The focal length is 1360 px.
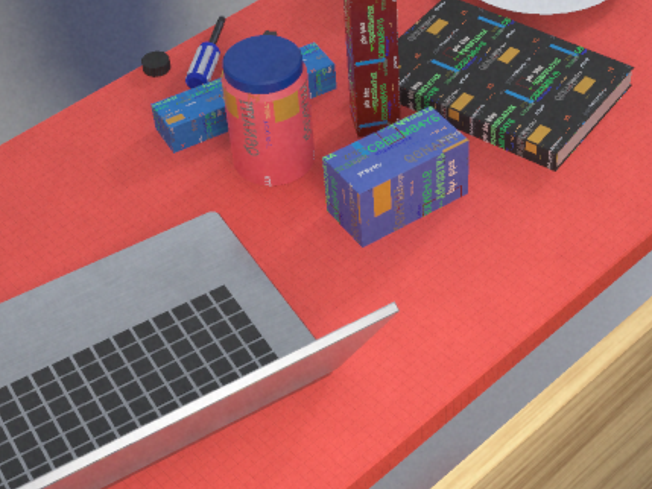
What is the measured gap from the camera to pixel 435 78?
1.422m

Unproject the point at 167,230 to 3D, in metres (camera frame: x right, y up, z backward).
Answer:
(-0.151, 0.014, -1.309)

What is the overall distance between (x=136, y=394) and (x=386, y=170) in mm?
305

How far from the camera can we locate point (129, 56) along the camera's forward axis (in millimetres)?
2617

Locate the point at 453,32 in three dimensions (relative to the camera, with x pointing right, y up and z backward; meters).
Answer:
(0.140, 0.232, -1.475)

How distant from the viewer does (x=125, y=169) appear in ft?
4.561

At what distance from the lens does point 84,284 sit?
1.266 m

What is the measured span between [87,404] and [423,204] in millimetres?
367

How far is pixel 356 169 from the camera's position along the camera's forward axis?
1.263 metres

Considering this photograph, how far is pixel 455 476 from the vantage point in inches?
38.24

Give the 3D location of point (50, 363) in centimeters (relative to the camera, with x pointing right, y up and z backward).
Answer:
(-23.9, -10.3, -120.4)

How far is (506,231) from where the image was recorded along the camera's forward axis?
1.295m

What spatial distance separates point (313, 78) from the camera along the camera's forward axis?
4.697 feet

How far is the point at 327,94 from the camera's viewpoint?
1.453 metres

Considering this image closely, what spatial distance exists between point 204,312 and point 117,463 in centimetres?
25.7
